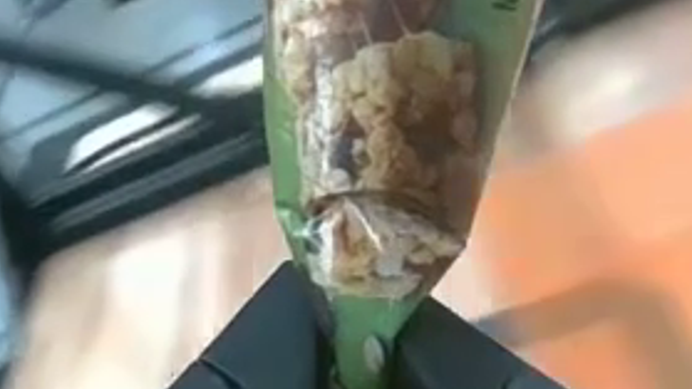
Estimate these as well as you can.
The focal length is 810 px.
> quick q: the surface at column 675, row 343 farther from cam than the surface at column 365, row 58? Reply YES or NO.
YES
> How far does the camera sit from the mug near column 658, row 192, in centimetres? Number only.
mug not visible
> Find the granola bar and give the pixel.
column 390, row 75
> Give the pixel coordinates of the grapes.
not in the image
